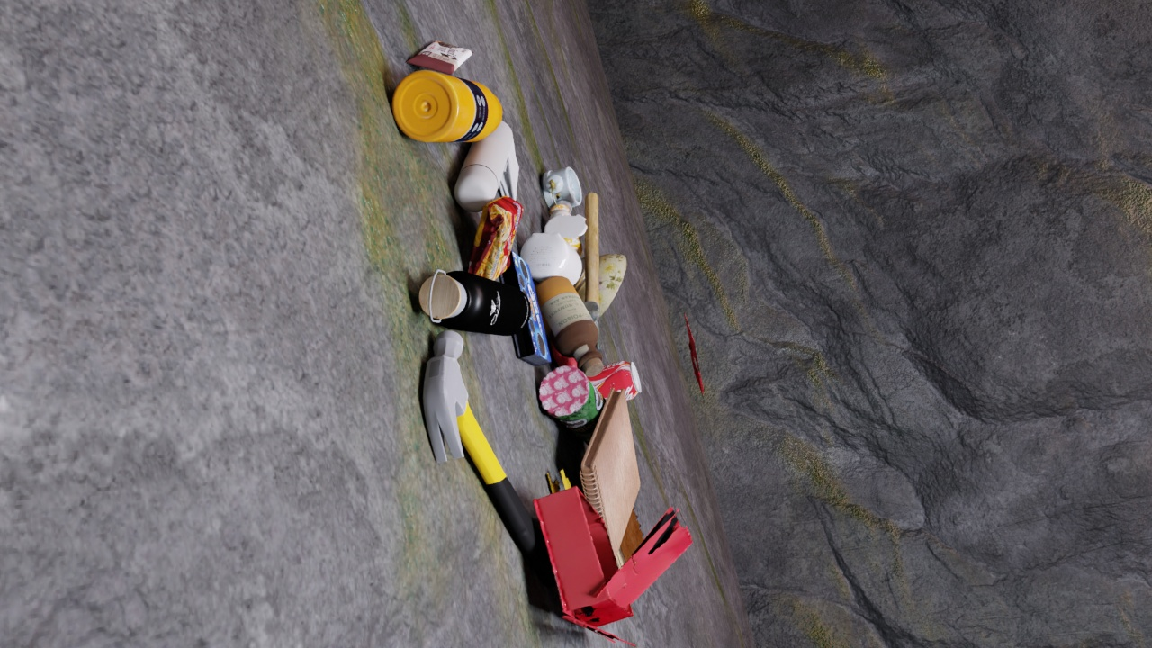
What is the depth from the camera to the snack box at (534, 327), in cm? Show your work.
Opposite edges: (515, 252), (535, 366)
Actual size across the view: about 15.9 cm
Size in the image = sqrt((535 - 515)^2 + (366 - 252)^2) = 116 px
Focal length: about 830 px
Depth = focal length * actual size / size in the image = 830 * 15.9 / 116 = 113.8 cm
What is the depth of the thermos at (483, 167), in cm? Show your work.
Opposite edges: (506, 123), (465, 210)
Actual size across the view: about 12.8 cm
Size in the image = sqrt((506 - 465)^2 + (210 - 123)^2) = 96 px
Depth = focal length * actual size / size in the image = 830 * 12.8 / 96 = 110.7 cm
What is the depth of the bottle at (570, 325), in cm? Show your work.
Opposite edges: (551, 277), (592, 375)
Actual size across the view: about 15.4 cm
Size in the image = sqrt((592 - 551)^2 + (375 - 277)^2) = 106 px
Depth = focal length * actual size / size in the image = 830 * 15.4 / 106 = 120.6 cm
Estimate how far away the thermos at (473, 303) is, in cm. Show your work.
Opposite edges: (419, 290), (528, 317)
Actual size across the view: about 12.1 cm
Size in the image = sqrt((528 - 419)^2 + (317 - 290)^2) = 112 px
Depth = focal length * actual size / size in the image = 830 * 12.1 / 112 = 89.7 cm
